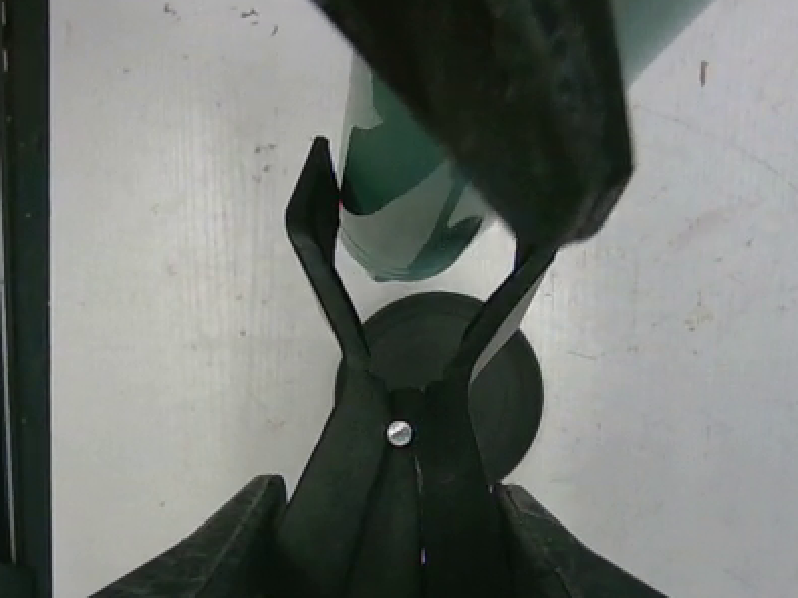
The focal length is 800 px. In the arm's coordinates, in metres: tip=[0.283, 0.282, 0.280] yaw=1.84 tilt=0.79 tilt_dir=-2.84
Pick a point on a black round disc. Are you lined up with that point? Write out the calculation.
Black round disc: at (414, 335)
Going straight down, the gripper lands at: (387, 501)
Gap right in the picture ~ 0.001 m
Gap up in the picture ~ 0.034 m
Picture right, in the arm's axes = (cos(yaw), sin(yaw)) = (cos(1.84), sin(1.84)) = (-0.266, 0.964)
Picture up, in the arm's axes = (-sin(yaw), cos(yaw)) = (-0.964, -0.266)
Move = gap right * picture right + gap up * picture up = 0.001 * (-0.266, 0.964) + 0.034 * (-0.964, -0.266) = (-0.033, -0.008) m
New position = tip + move = (0.283, 0.282) + (-0.033, -0.008) = (0.250, 0.274) m
Length of the move = sqrt((-0.033)**2 + (-0.008)**2) = 0.034 m
Lined up (within 0.02 m)? 0.034 >= 0.02, so no
